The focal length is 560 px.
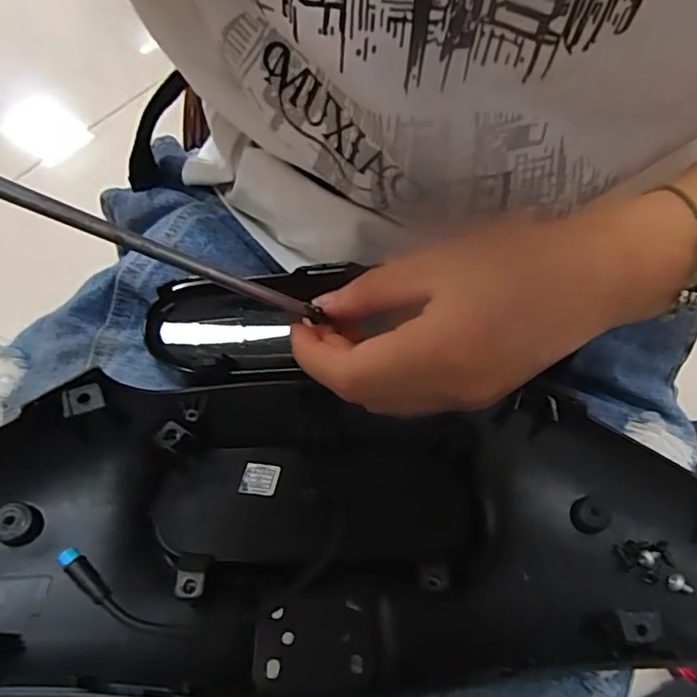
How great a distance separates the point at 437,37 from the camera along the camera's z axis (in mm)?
216

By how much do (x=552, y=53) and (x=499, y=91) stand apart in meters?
0.025

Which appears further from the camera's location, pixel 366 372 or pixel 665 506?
pixel 665 506

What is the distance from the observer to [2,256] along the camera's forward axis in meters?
0.965

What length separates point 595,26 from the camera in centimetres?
20.8

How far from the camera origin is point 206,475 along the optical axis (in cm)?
28.9

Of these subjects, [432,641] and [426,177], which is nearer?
[432,641]

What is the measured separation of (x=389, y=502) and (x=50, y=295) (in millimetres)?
908

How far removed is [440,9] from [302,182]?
0.128m

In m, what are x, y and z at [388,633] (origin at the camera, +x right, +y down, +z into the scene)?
(0.018, 0.125, 0.228)

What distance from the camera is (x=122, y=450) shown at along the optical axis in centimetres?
27.8

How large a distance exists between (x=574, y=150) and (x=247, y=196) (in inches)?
7.21

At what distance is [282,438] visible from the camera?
0.974 ft

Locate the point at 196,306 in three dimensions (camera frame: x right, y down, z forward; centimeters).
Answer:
(-8.0, -1.9, 31.0)

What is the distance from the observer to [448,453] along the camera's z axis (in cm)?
28.4

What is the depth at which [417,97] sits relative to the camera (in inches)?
9.10

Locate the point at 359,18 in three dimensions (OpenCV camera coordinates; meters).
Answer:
(0.005, -0.114, 0.213)

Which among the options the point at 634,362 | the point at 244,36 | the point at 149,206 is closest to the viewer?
the point at 244,36

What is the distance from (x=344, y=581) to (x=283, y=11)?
23.1cm

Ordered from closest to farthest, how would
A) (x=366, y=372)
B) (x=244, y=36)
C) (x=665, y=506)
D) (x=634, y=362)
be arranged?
(x=366, y=372), (x=665, y=506), (x=244, y=36), (x=634, y=362)

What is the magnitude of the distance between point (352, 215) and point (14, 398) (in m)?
0.203

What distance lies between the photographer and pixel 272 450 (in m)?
0.294

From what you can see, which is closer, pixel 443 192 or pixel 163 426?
pixel 443 192
